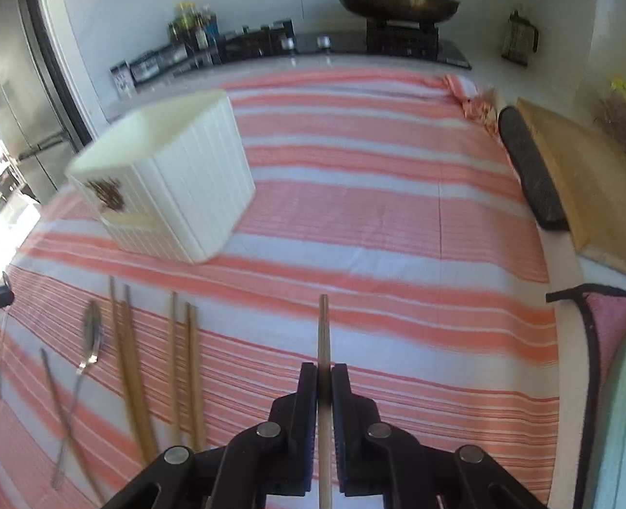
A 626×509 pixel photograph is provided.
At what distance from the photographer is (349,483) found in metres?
0.055

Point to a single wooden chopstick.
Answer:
(324, 325)

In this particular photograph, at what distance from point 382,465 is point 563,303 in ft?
0.680

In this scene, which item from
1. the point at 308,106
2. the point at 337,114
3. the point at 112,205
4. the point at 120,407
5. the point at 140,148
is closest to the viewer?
the point at 120,407

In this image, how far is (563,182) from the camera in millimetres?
196

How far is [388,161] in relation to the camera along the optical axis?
1.125ft

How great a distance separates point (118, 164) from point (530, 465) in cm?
37.1

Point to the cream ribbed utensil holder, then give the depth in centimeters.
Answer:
(172, 189), 21.3 centimeters

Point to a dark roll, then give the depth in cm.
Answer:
(527, 170), 26.1 cm

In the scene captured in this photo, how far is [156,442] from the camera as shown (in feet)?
0.559

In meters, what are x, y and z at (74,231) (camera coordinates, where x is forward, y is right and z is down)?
(0.358, -0.374, -0.050)

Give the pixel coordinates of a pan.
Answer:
(400, 6)

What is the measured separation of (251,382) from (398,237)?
0.175 meters

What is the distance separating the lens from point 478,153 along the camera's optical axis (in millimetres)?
347

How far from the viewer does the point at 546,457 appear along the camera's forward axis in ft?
0.391

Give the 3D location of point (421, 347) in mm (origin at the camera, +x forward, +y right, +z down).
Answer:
(197, 79, 66)

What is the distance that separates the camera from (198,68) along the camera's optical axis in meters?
0.664

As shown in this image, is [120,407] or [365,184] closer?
[120,407]

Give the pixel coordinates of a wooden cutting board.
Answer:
(603,189)

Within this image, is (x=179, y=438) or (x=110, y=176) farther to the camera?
(x=110, y=176)

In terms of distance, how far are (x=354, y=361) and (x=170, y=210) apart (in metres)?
0.186

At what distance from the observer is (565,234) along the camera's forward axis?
18.2 centimetres
